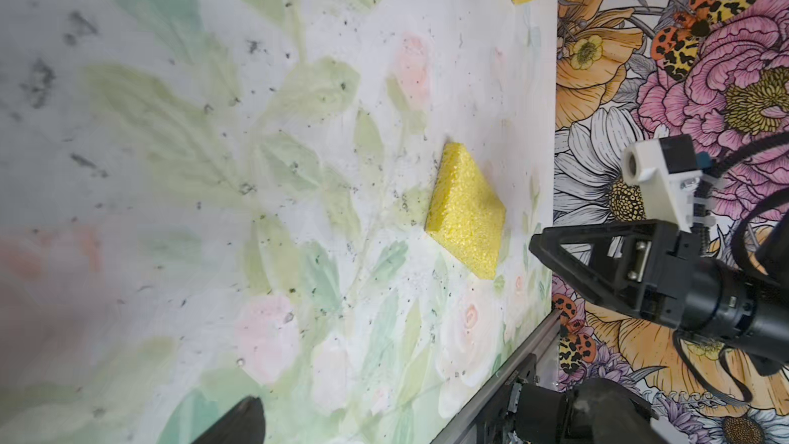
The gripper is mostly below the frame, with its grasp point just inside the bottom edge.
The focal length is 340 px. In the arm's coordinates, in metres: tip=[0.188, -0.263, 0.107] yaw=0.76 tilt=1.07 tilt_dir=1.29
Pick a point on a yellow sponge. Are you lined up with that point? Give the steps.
Yellow sponge: at (467, 211)
Spot straight below the gripper: (235, 351)
Offset right in the picture ≈ 0.186 m
Offset up in the picture ≈ 0.061 m
Picture right, in the arm's axes = (cos(yaw), sin(yaw)) = (cos(0.76), sin(0.76)) = (0.725, 0.689)
Picture up, in the arm's axes = (-sin(yaw), cos(yaw)) = (-0.689, 0.725)
Move = offset right × picture right + offset up × picture up = 0.186 × (0.725, 0.689) + 0.061 × (-0.689, 0.725) = (0.093, 0.172) m
Goal = tip + move = (0.188, -0.263) + (0.093, 0.172) = (0.281, -0.091) m
Length of the move = √(0.093² + 0.172²) = 0.196 m
Lined up (within 0.02 m)? 0.196 ≥ 0.02, so no
